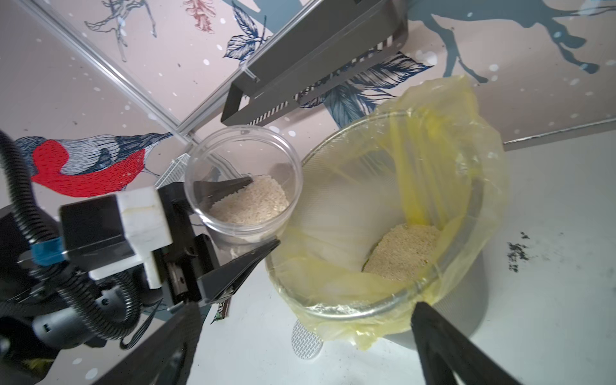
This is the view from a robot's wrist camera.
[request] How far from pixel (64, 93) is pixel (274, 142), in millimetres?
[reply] I get 834 mm.
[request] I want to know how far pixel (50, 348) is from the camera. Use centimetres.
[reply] Roughly 18.9 cm from the viewpoint.
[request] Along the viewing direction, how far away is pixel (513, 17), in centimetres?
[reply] Close to 34.2 cm.
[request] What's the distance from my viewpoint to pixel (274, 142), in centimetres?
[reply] Roughly 17.5 cm.
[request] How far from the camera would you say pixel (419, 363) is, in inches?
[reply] Approximately 13.8 in.
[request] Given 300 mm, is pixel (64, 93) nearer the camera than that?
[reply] nope
